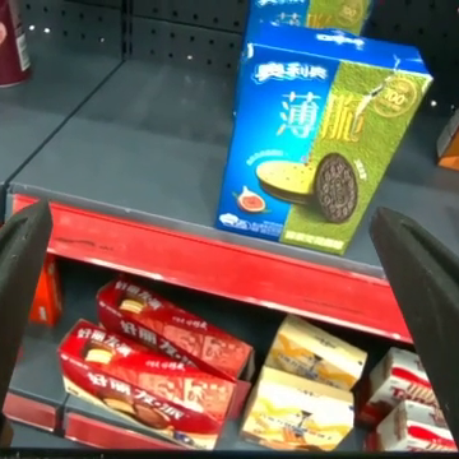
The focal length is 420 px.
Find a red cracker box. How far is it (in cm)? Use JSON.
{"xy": [153, 389], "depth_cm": 50.6}
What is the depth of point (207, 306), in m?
0.642
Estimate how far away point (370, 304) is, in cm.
26.9
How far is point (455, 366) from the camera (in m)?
0.084
